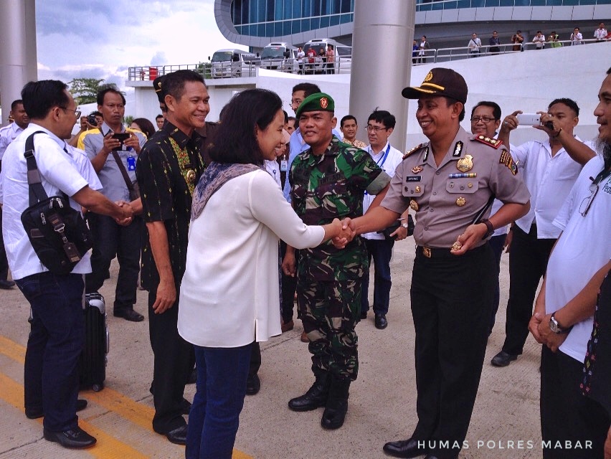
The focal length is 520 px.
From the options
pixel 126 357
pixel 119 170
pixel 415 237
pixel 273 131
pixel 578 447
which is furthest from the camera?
pixel 119 170

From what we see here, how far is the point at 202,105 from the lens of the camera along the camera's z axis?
2953 millimetres

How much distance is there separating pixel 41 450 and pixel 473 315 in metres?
2.50

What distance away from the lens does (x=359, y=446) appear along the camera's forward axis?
3023 mm

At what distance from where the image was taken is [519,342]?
4195mm

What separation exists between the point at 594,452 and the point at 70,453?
260 centimetres

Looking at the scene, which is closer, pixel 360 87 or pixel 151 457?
pixel 151 457

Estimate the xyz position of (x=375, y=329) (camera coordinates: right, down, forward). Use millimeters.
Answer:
(669, 958, 4934)

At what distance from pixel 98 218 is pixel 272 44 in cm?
2585

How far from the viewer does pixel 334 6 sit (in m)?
36.9

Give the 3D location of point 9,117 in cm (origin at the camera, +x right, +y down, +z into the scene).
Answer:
(-496, -187, 865)

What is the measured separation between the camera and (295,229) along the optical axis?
7.50ft

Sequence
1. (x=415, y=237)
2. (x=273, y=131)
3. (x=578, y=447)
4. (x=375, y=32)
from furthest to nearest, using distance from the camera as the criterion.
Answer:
(x=375, y=32) > (x=415, y=237) > (x=273, y=131) > (x=578, y=447)

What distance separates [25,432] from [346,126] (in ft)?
16.1

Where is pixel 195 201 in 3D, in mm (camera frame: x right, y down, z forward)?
(-511, -131, 2391)

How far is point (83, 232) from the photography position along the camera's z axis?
2.90m

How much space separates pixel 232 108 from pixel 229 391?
126cm

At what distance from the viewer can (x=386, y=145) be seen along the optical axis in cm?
538

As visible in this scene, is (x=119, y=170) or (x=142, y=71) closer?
(x=119, y=170)

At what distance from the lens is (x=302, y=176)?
3.38 metres

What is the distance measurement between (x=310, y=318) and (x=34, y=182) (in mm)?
1804

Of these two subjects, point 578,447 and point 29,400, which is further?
point 29,400

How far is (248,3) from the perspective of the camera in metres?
42.7
